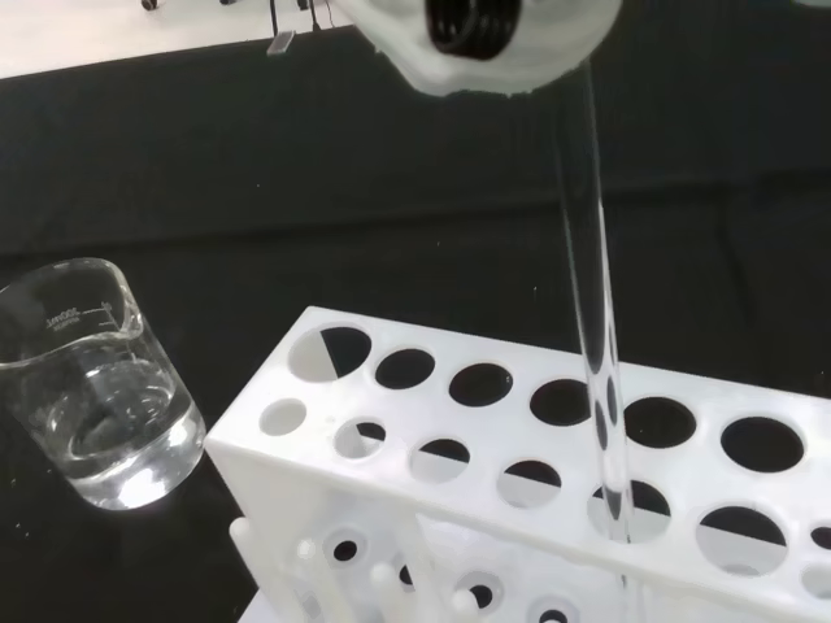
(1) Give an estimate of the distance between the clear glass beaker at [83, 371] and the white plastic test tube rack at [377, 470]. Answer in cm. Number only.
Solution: 14.5
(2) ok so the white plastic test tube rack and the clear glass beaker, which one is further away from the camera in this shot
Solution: clear glass beaker
